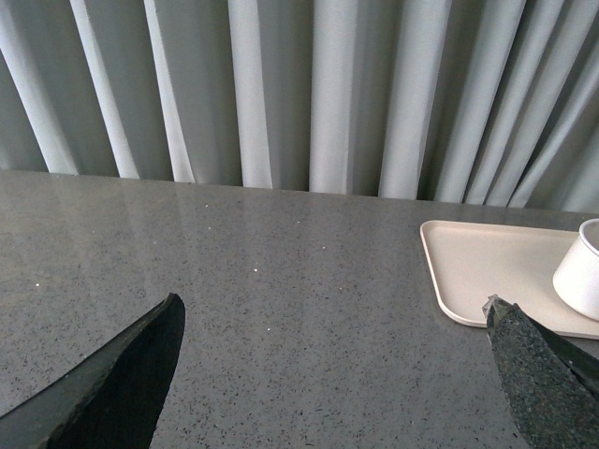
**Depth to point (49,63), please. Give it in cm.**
Around 64.2 cm.

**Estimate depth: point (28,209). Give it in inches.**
Around 24.7 in.

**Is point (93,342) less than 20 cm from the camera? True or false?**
False.

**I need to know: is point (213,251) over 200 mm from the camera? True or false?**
True.

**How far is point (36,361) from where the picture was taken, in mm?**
Around 367 mm.

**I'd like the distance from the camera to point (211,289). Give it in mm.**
Around 460 mm.

